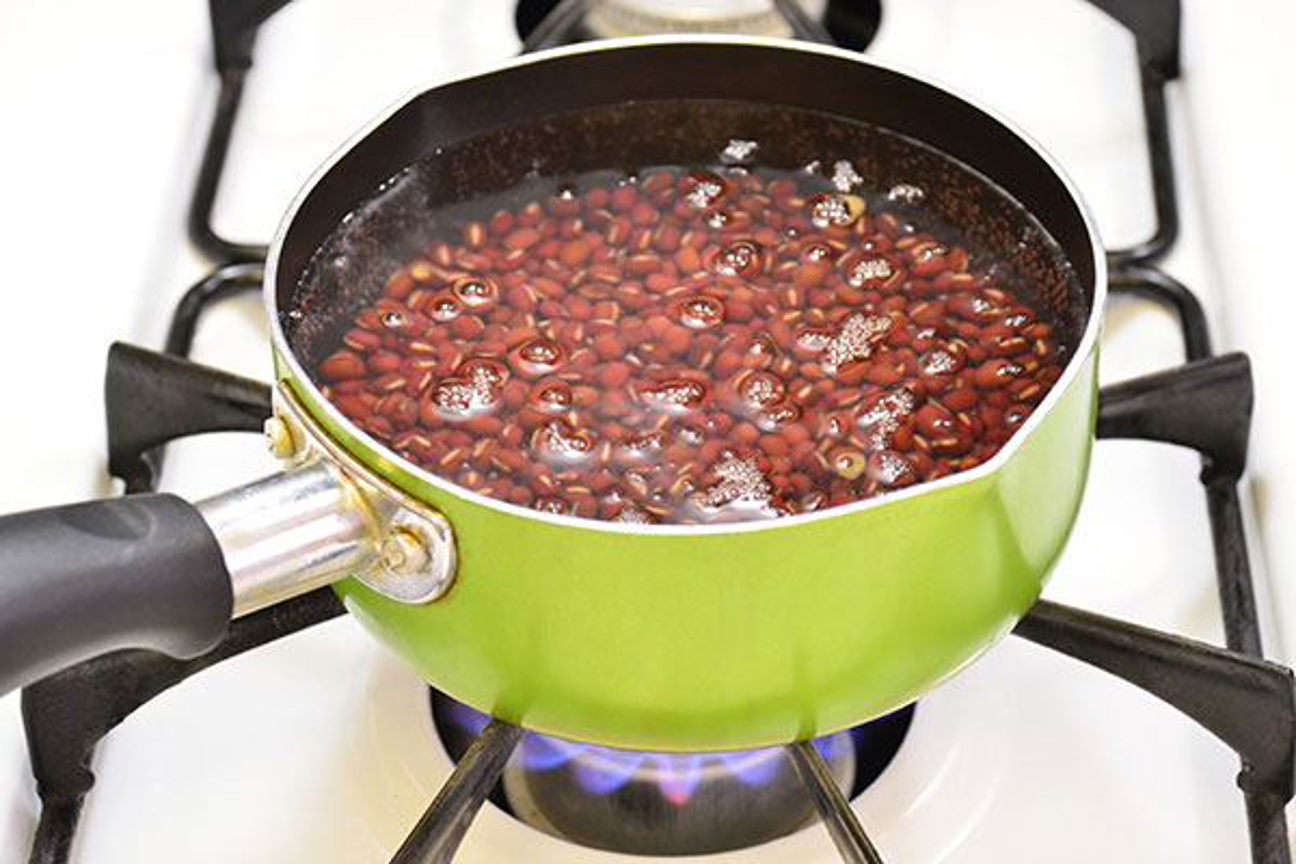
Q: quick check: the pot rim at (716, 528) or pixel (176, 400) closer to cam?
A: The pot rim at (716, 528)
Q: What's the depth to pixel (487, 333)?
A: 27.3 inches
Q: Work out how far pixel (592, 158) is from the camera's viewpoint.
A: 29.4 inches
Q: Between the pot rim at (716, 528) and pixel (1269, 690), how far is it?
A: 6.3 inches
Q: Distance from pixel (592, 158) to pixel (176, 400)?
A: 4.9 inches
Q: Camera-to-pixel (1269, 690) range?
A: 26.3 inches
